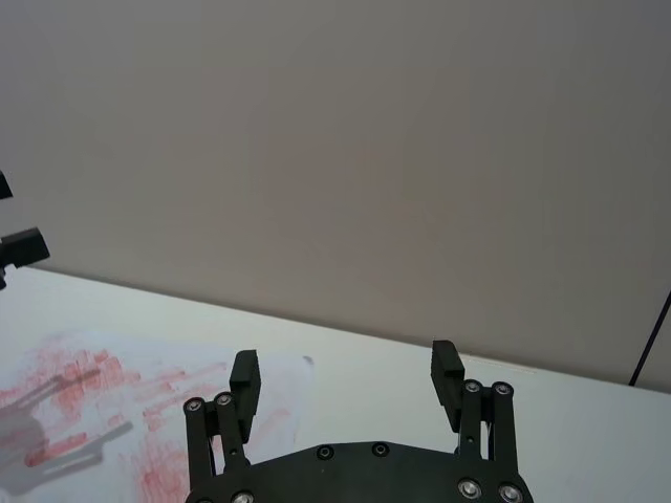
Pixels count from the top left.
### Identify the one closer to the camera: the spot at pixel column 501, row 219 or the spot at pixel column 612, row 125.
The spot at pixel column 612, row 125.

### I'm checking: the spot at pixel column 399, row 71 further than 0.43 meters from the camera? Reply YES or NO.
NO.

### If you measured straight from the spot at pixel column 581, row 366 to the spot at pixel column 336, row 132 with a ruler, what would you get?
~0.308 meters.

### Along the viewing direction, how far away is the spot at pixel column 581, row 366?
~0.378 meters.

